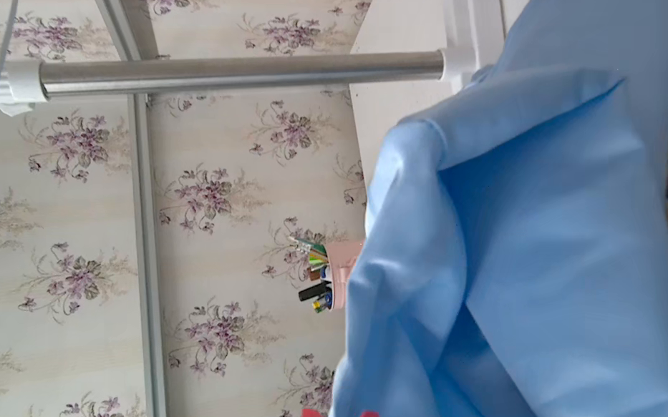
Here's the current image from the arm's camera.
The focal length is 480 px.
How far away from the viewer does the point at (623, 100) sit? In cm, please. 15.7 cm
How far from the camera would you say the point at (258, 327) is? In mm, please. 855 mm
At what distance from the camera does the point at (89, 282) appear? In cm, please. 81.4 cm
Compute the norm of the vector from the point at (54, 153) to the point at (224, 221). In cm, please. 31.1 cm
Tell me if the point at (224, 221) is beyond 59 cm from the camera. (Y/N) Y
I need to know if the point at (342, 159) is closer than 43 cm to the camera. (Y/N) N
